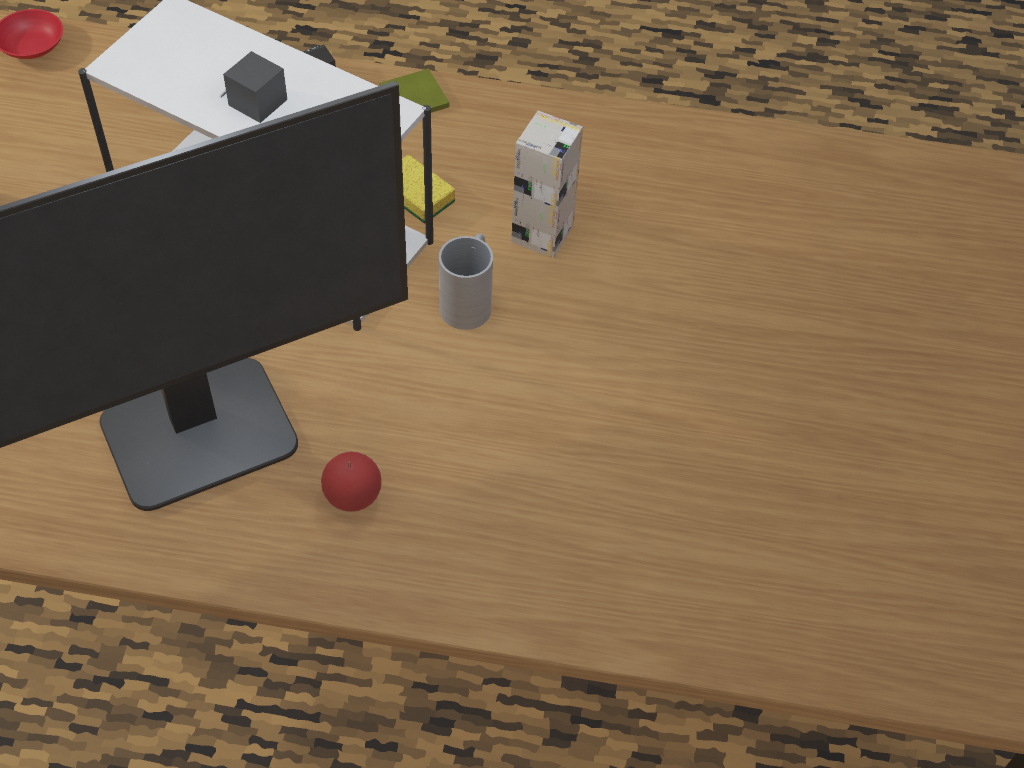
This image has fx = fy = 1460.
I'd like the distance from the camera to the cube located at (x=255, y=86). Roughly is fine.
Depth: 179 cm.

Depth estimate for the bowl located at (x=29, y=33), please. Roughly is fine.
Close to 229 cm.

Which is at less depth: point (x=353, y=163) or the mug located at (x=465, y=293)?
Point (x=353, y=163) is nearer the lens.

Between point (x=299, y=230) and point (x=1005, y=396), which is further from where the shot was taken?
Point (x=1005, y=396), I'd say.

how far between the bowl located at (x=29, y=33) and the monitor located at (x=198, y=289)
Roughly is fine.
roughly 87 cm

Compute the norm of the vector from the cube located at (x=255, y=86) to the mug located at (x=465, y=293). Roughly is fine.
My estimate is 37 cm.

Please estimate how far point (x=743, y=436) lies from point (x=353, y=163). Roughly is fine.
Approximately 63 cm.

